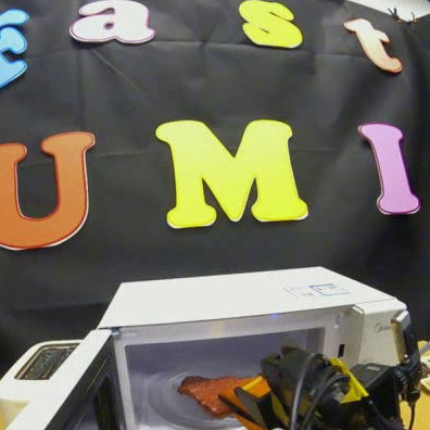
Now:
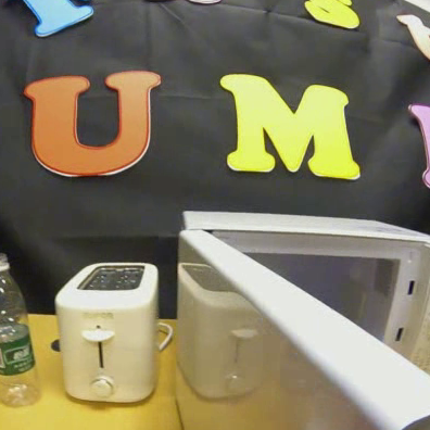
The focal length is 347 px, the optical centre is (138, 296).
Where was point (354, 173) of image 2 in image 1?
[301, 212]
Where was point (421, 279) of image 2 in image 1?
[352, 341]
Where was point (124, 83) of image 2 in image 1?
[59, 146]
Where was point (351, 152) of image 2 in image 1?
[297, 190]
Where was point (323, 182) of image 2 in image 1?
[269, 227]
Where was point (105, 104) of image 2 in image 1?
[43, 172]
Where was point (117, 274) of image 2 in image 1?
[59, 353]
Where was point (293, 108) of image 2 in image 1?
[233, 150]
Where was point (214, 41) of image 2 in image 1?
[148, 86]
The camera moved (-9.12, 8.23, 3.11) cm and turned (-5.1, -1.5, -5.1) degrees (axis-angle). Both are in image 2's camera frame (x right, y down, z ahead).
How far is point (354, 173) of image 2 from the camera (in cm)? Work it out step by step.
Match in image 1: (301, 212)
Lens distortion: too large to triangulate
Depth by eye ≈ 66.9 cm
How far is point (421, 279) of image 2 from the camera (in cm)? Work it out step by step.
Match in image 1: (352, 341)
Lens distortion: too large to triangulate
Depth by eye ≈ 33.9 cm
